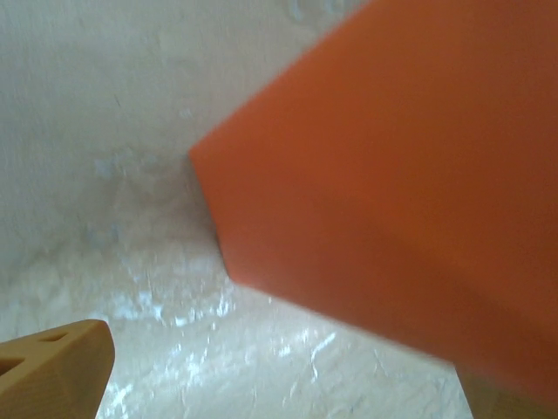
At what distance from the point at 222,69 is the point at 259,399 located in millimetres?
170

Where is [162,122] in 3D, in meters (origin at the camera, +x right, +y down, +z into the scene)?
(-0.052, -0.039, 0.156)

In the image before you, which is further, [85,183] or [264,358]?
[264,358]

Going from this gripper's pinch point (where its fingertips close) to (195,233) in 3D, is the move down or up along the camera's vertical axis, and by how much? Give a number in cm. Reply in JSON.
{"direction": "up", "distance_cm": 2.2}

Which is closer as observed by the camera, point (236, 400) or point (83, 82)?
point (83, 82)

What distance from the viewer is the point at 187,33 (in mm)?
162

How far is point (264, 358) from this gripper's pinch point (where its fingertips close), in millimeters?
94

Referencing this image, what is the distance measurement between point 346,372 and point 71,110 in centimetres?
19.8

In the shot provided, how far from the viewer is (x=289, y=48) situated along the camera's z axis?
188mm

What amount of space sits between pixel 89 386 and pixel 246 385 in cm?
10.3

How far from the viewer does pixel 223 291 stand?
0.167m

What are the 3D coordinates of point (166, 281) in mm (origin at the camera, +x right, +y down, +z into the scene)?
(-49, 34, 155)

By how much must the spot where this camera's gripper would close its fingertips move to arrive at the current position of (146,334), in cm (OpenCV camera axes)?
(-5.8, 2.2, 5.6)

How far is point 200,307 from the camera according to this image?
0.161 m

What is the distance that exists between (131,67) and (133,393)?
14.4 cm

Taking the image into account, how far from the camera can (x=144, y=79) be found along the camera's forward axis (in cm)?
15.3

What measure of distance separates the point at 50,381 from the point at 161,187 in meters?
0.097

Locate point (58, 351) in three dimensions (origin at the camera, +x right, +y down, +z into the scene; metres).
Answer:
(-0.048, 0.032, 0.074)

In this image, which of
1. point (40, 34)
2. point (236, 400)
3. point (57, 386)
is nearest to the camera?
point (57, 386)

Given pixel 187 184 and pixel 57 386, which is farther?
pixel 187 184

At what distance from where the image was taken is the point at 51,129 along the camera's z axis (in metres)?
0.136

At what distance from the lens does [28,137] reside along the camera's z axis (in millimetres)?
133

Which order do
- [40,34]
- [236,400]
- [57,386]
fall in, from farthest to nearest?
[236,400], [40,34], [57,386]

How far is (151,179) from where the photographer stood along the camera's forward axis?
0.504ft

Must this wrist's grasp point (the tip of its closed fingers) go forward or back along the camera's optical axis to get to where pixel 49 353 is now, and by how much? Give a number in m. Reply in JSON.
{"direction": "back", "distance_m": 0.021}

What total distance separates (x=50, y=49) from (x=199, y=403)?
0.169 metres

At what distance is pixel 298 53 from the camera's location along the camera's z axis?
19.0 cm
